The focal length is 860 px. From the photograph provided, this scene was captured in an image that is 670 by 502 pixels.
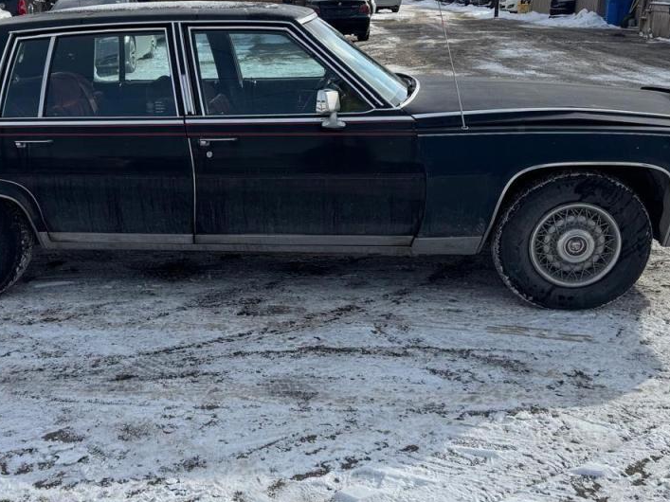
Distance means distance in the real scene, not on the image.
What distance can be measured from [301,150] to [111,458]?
1.99m

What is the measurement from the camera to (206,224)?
186 inches

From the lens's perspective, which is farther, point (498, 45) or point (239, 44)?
point (498, 45)

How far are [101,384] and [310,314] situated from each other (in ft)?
4.29

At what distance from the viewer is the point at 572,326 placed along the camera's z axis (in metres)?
4.69

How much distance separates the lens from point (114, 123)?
467 centimetres

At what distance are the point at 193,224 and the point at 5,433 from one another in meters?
1.66

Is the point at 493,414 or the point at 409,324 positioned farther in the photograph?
the point at 409,324

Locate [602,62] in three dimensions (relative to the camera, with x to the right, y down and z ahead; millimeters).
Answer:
(5185, -3701, 17427)

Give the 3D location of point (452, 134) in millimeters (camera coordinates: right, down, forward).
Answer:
(611, -617, 4607)

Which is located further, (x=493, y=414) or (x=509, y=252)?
(x=509, y=252)

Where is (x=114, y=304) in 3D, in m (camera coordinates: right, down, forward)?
(-1.28, 0.31, 4.89)

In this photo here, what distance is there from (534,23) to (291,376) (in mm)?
28075

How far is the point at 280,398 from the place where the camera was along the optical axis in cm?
387

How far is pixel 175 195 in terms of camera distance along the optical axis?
185 inches

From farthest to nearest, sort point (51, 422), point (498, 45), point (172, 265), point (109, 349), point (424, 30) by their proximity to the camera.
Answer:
1. point (424, 30)
2. point (498, 45)
3. point (172, 265)
4. point (109, 349)
5. point (51, 422)

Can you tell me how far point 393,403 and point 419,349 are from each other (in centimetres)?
59

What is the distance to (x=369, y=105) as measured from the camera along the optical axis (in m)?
4.67

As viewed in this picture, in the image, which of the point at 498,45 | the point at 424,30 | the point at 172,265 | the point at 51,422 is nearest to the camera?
the point at 51,422

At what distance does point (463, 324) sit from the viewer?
468cm

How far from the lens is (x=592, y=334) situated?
4.60 meters

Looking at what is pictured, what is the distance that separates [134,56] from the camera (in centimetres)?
476

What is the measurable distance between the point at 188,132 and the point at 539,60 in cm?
1470
